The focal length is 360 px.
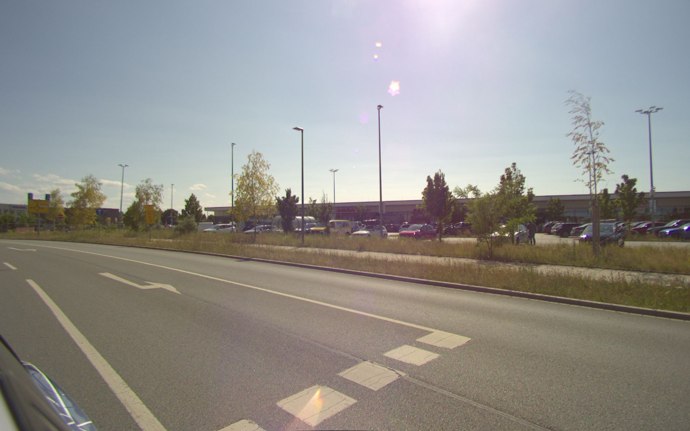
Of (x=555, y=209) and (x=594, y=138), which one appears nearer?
(x=594, y=138)

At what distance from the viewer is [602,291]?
7438 mm

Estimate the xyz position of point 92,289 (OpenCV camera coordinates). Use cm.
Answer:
(-542, 160, 785)

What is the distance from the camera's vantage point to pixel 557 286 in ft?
26.3

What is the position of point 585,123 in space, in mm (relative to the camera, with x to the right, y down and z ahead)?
(9448, -3381, 13769)

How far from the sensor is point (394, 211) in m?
77.7

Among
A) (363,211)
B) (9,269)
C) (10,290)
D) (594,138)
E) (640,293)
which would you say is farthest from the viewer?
(363,211)

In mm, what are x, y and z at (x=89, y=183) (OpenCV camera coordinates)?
(-33978, -4031, 48699)

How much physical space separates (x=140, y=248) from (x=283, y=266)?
47.9 feet

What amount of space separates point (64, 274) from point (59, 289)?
307 cm

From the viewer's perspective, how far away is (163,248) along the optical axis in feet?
70.9

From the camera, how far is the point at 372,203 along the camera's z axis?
246 feet

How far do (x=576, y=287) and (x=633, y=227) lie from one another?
33.6 m

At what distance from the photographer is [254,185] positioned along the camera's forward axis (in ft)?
92.6

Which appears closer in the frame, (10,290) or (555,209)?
(10,290)

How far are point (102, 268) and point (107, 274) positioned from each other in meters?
2.32

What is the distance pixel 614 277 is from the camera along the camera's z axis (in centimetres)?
895

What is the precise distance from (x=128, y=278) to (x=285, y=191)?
24660mm

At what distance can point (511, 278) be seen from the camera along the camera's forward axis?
814 cm

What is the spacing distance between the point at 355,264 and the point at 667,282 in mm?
8644

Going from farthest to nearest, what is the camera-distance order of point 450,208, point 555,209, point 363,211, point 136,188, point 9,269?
1. point 363,211
2. point 555,209
3. point 136,188
4. point 450,208
5. point 9,269

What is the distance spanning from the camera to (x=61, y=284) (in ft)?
28.4
